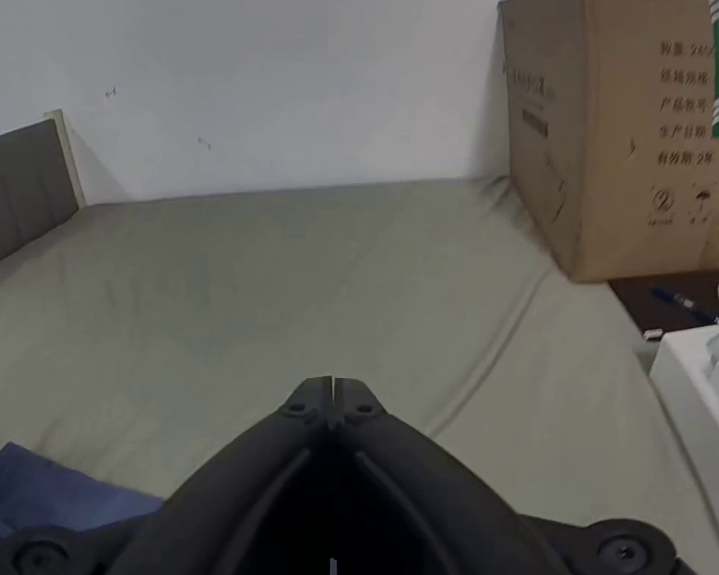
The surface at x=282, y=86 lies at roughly 110.1 centimeters from the camera.
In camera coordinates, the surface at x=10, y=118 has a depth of 122.8 centimeters.
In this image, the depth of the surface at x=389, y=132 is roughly 113.7 centimeters.
